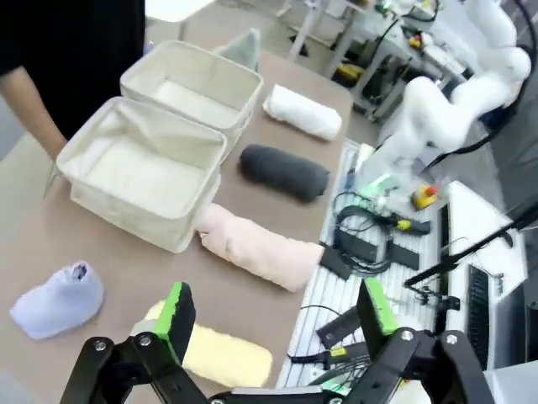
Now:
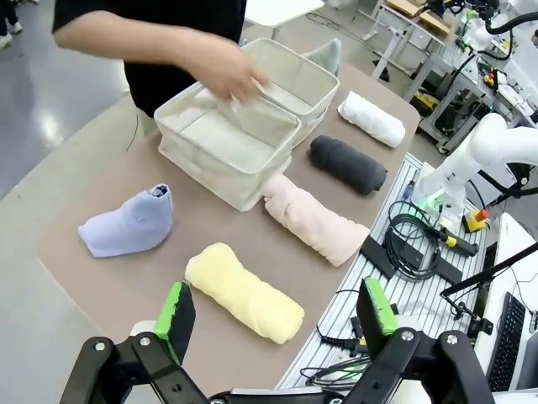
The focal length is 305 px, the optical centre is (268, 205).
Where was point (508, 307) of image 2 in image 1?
[470, 279]
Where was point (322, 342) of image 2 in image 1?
[293, 364]
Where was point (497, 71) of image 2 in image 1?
[421, 32]
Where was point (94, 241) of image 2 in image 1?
[30, 325]
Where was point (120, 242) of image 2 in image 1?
[56, 324]
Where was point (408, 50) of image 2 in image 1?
[326, 21]
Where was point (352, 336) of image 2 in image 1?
[321, 349]
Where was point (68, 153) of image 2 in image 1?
out of view
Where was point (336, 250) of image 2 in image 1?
[291, 275]
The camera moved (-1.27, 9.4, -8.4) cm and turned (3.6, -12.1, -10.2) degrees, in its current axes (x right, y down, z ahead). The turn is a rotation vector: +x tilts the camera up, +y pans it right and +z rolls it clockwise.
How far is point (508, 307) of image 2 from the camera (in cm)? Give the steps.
Match in image 1: (470, 279)
Lens distortion: too large to triangulate
Depth by eye ≈ 76.5 cm
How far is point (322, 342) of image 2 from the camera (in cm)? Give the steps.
Match in image 1: (293, 364)
Lens distortion: too large to triangulate
Depth by eye ≈ 70.8 cm
